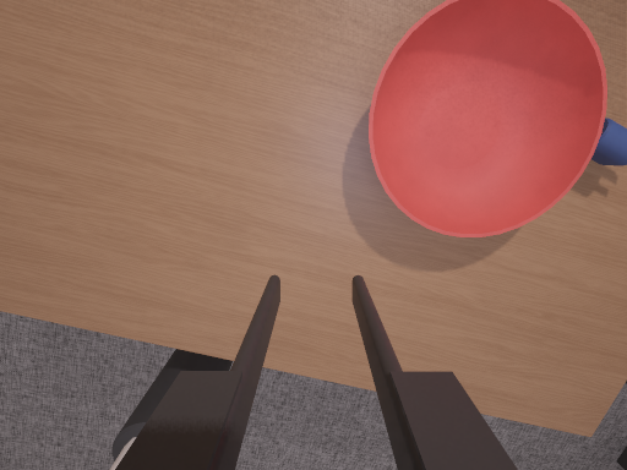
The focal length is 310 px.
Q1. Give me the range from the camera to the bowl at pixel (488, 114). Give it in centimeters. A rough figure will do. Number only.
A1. 26

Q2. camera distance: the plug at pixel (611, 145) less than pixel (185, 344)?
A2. yes

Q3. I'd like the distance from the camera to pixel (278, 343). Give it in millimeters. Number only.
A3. 322

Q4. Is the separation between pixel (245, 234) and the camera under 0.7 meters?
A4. yes

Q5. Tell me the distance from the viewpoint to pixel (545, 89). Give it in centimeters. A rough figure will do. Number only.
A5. 25

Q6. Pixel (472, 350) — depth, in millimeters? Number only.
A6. 327

